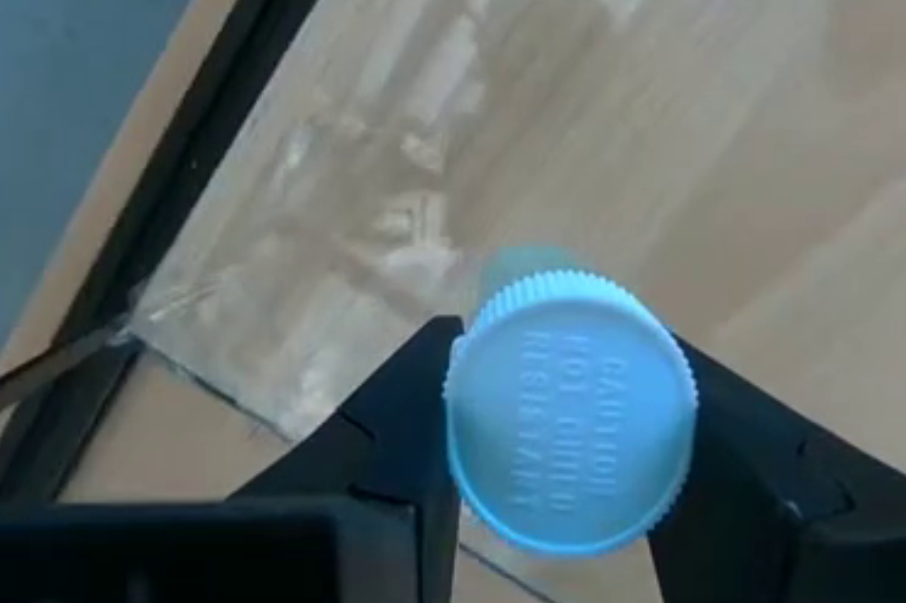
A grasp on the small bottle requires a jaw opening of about 26 mm.
